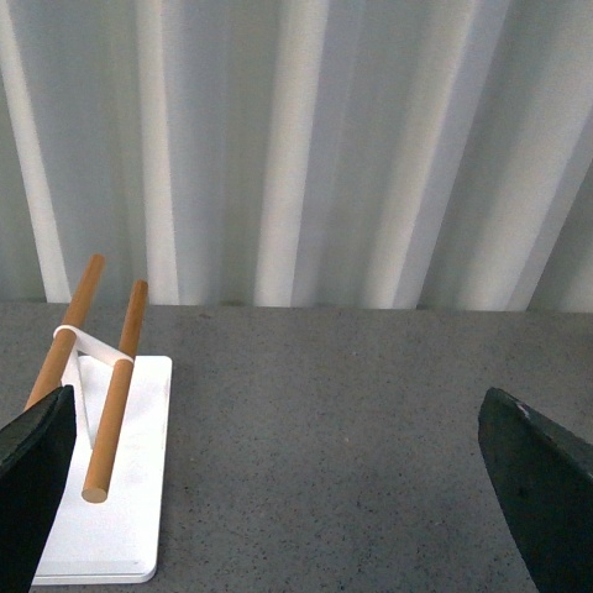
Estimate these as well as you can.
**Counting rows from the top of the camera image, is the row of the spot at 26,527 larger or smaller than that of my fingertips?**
larger

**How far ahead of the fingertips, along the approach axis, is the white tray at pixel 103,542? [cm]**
15.3

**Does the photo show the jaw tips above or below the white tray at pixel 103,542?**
above

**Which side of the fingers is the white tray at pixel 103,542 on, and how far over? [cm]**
10.3 to the left

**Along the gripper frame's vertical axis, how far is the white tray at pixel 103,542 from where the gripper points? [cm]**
27.2 down

